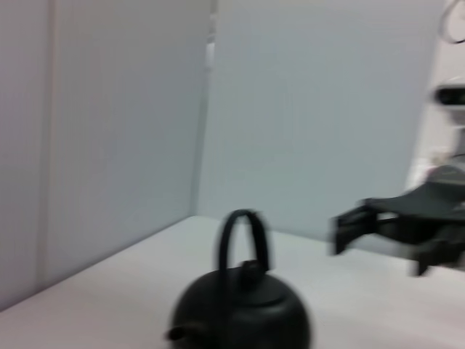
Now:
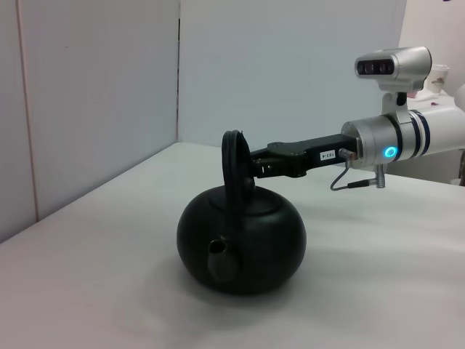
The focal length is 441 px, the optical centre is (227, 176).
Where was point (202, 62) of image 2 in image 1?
[221, 140]
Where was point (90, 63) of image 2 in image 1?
[111, 137]
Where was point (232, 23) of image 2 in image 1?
[253, 105]
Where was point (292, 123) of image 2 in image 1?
[308, 204]
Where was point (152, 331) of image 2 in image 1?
out of view
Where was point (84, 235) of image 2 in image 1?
[83, 311]
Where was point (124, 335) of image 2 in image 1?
out of view
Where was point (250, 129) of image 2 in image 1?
[265, 207]
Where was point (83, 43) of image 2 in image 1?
[105, 118]
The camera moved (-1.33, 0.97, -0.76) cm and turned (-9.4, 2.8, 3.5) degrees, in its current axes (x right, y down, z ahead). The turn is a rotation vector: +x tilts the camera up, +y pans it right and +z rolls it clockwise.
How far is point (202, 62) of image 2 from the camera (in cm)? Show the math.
Same point in image 1: (221, 140)
Lens distortion: small
With the camera's turn undone = (221, 140) rotated by (9.4, -2.8, -3.5) degrees = (194, 67)
Parallax in x = 194 − 202 = -8 px, too small to triangulate
Depth ≈ 85.5 cm
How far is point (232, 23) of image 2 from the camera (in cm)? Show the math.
Same point in image 1: (253, 105)
Lens distortion: small
With the camera's turn undone = (253, 105) rotated by (9.4, -2.8, -3.5) degrees = (225, 27)
Parallax in x = 225 − 232 = -7 px, too small to triangulate
Depth ≈ 81.1 cm
